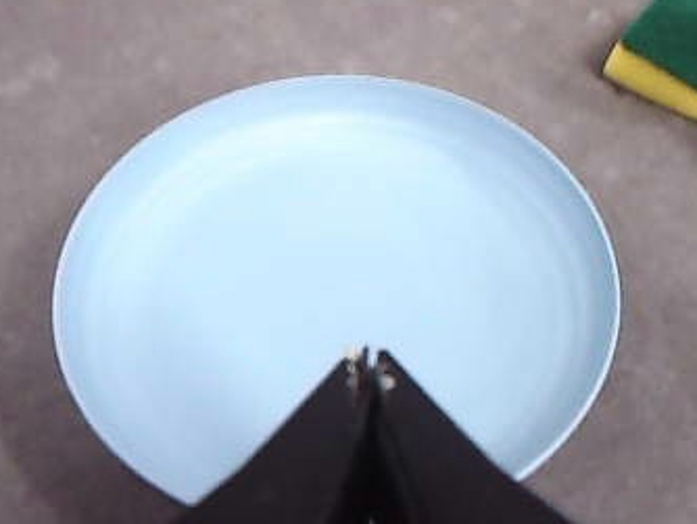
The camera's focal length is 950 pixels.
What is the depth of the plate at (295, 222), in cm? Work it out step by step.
Physical span ≈ 20.5 cm
Edges: (54, 304), (614, 261)
Span in the image = √((614 − 54)² + (304 − 261)²) = 562 px
Distance = focal length × physical span ÷ span in the image = 950 × 20.5 ÷ 562 = 34.7 cm
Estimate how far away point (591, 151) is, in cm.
42.0
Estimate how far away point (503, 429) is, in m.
0.322
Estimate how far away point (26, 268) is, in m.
0.373
